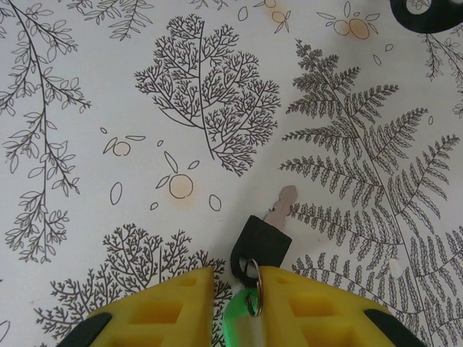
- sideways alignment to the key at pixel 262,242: 0.9 centimetres to the right
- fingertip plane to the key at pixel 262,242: 1.1 centimetres
